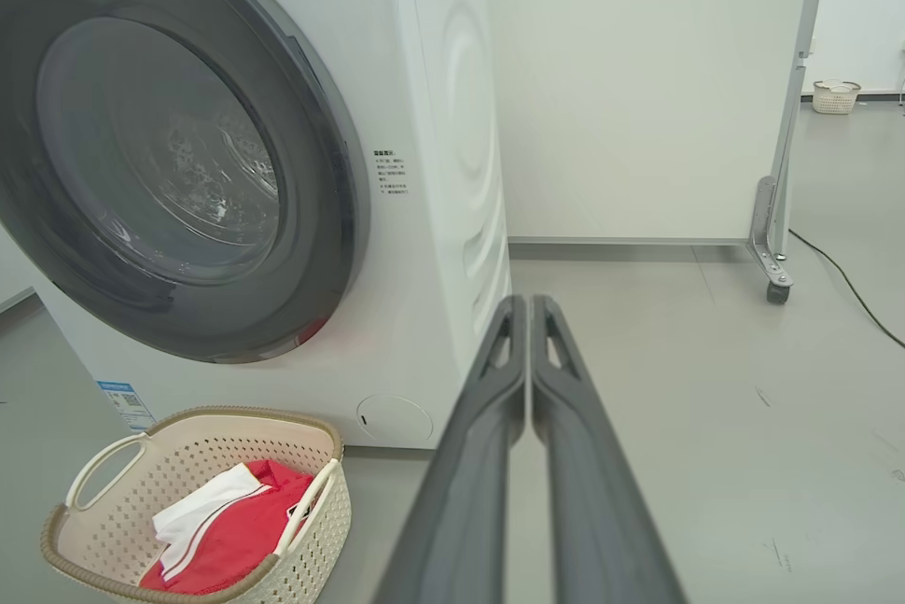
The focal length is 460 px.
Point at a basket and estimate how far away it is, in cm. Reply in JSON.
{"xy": [102, 549], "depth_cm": 52.0}
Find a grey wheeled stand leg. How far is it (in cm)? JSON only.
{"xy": [765, 196], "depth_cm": 103.5}
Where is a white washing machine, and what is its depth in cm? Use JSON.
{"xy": [214, 149], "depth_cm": 51.1}
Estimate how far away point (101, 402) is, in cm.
90.1
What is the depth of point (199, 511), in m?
0.564
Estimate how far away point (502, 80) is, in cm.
99.9
